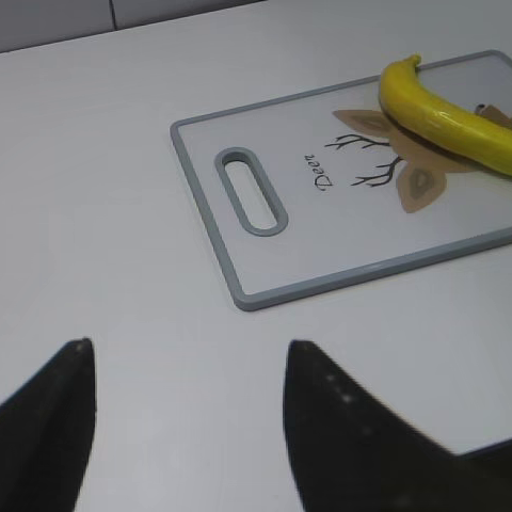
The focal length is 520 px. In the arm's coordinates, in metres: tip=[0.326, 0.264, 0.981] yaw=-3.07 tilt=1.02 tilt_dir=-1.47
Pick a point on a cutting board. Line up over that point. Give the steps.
Cutting board: pixel (366, 202)
Where the gripper would land: below the picture
Gap right in the picture ≈ 0.144 m
Gap up in the picture ≈ 0.248 m
Picture right, in the arm's axes = (cos(yaw), sin(yaw)) = (cos(-3.07), sin(-3.07)) = (-0.997, -0.072)
Picture up, in the arm's axes = (-sin(yaw), cos(yaw)) = (0.072, -0.997)
Move = gap right × picture right + gap up × picture up = 0.144 × (-0.997, -0.072) + 0.248 × (0.072, -0.997) = (-0.126, -0.258) m
New position = tip + move = (0.326, 0.264) + (-0.126, -0.258) = (0.200, 0.006) m
Distance to move = √((-0.126)² + (-0.258)²) = 0.287 m
Lined up already (within 0.02 m)? 0.287 ≥ 0.02, so no
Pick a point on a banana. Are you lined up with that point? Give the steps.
Banana: pixel (443, 123)
Where the gripper would land: below the picture
Gap right in the picture ≈ 0.213 m
Gap up in the picture ≈ 0.308 m
Picture right, in the arm's axes = (cos(yaw), sin(yaw)) = (cos(-3.07), sin(-3.07)) = (-0.997, -0.072)
Picture up, in the arm's axes = (-sin(yaw), cos(yaw)) = (0.072, -0.997)
Move = gap right × picture right + gap up × picture up = 0.213 × (-0.997, -0.072) + 0.308 × (0.072, -0.997) = (-0.190, -0.322) m
New position = tip + move = (0.326, 0.264) + (-0.190, -0.322) = (0.136, -0.058) m
Distance to move = √((-0.190)² + (-0.322)²) = 0.374 m
Lined up (within 0.02 m)? 0.374 ≥ 0.02, so no
